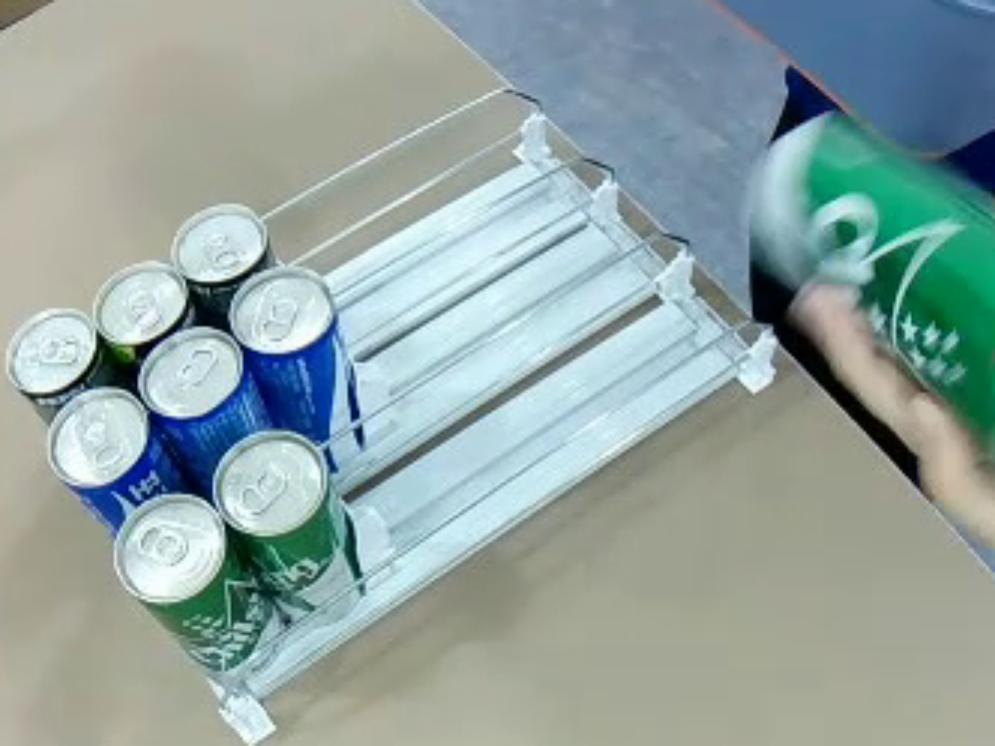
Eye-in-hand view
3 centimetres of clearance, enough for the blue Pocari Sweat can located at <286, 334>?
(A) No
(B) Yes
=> A
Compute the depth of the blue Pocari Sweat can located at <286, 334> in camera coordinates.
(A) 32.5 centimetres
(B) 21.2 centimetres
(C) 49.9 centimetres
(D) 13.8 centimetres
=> C
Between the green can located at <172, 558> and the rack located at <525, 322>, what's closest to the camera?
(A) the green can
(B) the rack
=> A
